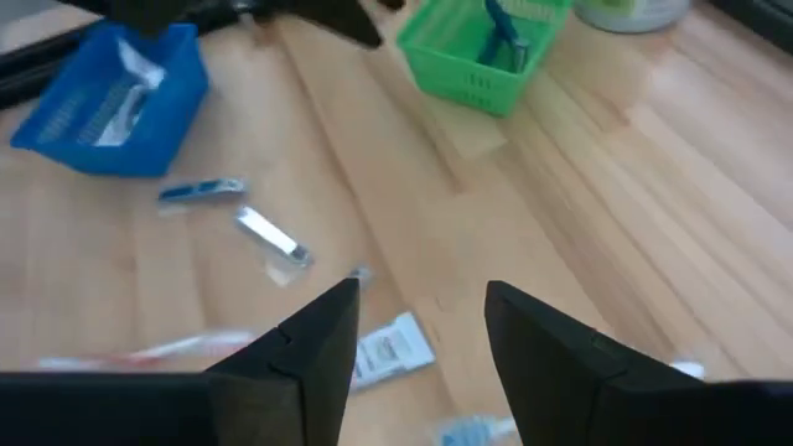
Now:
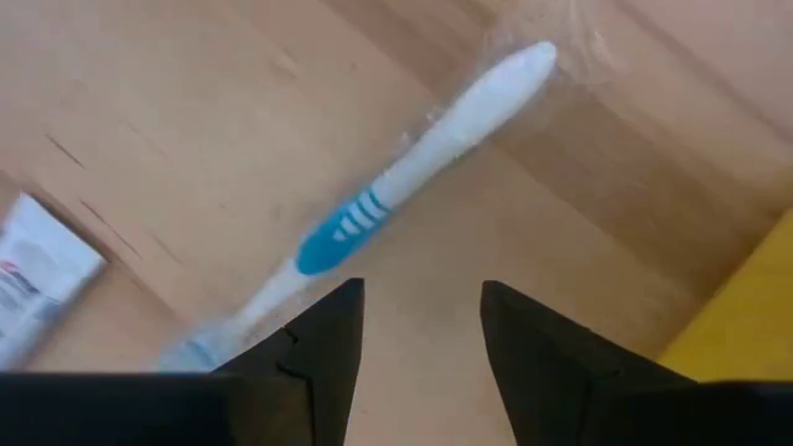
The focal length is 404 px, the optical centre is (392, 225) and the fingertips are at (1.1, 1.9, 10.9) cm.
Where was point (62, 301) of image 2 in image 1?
[407, 369]
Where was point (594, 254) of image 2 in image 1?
out of view
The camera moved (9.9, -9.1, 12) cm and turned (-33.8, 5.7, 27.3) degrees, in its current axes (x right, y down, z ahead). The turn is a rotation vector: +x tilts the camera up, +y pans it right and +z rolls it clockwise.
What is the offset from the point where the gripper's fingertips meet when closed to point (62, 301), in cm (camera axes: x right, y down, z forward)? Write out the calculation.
In image 1: (407, 369)
Lens distortion: small
Corrected for the turn = (407, 369) rotated by (33.8, -5.7, -27.3) degrees = (373, 119)
Shift in x = 373 − 62 = 311 px
Pixels from centre = 373 − 392 = -19 px
Depth = (focal length × move right − pixels from centre × move ahead) / shift = (404 × 9.9 − (-19) × 12) / 311 = (3999.6 − (-228)) / 311 = 4227.6 / 311 = 13.6 cm
Right of the camera ≈ -11.3 cm
Down from the camera ≈ 2.6 cm
Offset = (right, down, depth) − fingertips = (-11.3, 2.6, 13.6) − (1.1, 1.9, 10.9) = (-12.4, 0.7, 2.7) cm
Is that point where the fingertips would close? no
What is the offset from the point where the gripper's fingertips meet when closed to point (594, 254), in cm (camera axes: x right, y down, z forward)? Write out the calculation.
In image 1: out of view, so can't triangulate
Estimated depth ≈ 11.9 cm
Right of the camera = (x − centre x) × depth / focal length = (594 − 392) × 11.9 / 404 = 6.0 cm
Down from the camera = (y − centre y) × depth / focal length = (254 − 225) × 11.9 / 404 = 0.9 cm
Offset = (right, down, depth) − fingertips = (6.0, 0.9, 11.9) − (1.1, 1.9, 10.9) = (4.9, -1.0, 1.0) cm
Is that point where the fingertips would close? maybe
